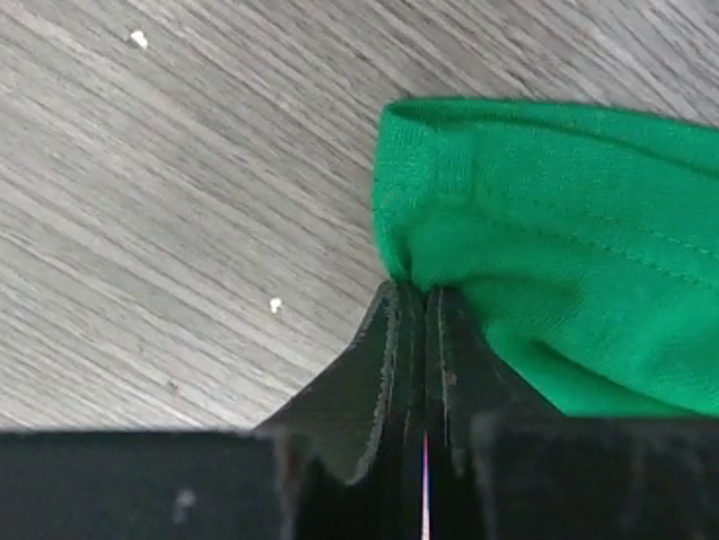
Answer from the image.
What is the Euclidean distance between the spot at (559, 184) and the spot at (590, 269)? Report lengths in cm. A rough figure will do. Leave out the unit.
2

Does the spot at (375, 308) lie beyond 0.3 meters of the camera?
nope

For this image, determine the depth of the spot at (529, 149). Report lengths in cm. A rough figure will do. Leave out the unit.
14

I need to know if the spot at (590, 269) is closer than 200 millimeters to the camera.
yep

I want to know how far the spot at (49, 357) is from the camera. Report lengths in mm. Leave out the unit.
164

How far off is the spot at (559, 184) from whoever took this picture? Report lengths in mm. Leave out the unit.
139

